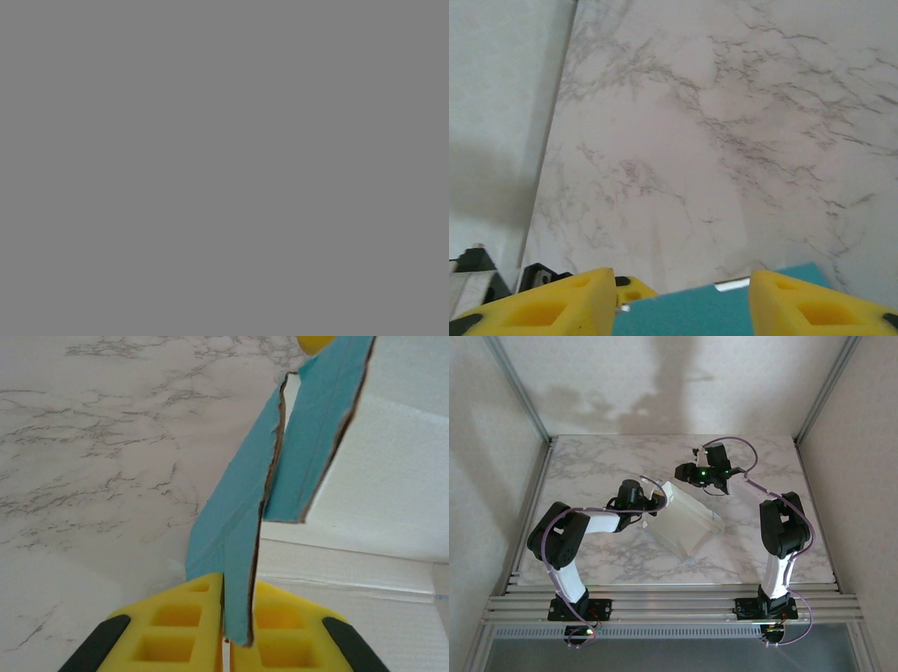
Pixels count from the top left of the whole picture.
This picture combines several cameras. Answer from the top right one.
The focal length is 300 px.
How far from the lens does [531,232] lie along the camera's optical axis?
59.4 centimetres

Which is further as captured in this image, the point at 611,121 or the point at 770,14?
the point at 611,121

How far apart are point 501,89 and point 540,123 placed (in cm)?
9.9

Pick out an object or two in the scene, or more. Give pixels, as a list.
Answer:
- turquoise sheet (704,319)

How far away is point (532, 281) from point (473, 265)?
0.224 ft

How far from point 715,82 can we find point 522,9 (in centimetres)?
51.7

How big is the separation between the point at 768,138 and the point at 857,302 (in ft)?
0.578

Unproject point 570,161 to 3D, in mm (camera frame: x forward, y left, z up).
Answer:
(506, 172, 11)

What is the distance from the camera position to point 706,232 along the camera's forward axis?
0.869 feet

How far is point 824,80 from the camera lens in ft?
0.675

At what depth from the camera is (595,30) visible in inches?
20.09

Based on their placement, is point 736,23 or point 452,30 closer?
point 736,23

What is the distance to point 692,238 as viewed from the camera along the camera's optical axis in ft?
0.906

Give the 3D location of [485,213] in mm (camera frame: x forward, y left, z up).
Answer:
(618, 382, -93)

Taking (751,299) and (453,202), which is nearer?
(751,299)

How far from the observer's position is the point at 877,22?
0.610ft

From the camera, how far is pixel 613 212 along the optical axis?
15.03 inches

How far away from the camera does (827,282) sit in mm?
186
